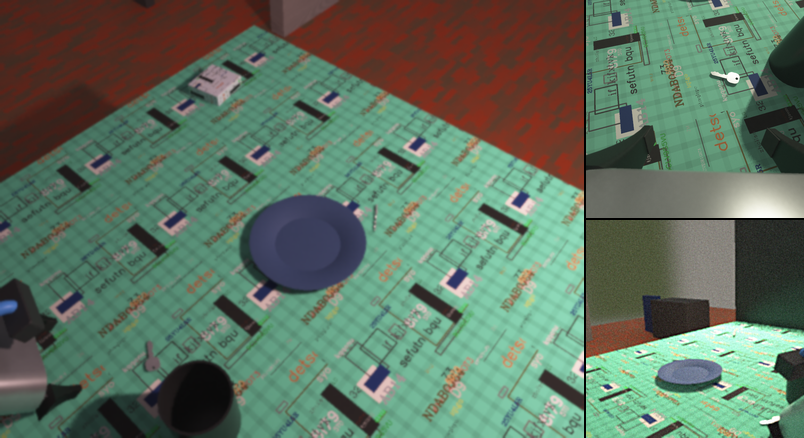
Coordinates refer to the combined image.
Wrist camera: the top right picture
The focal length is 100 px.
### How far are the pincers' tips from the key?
10.2 cm

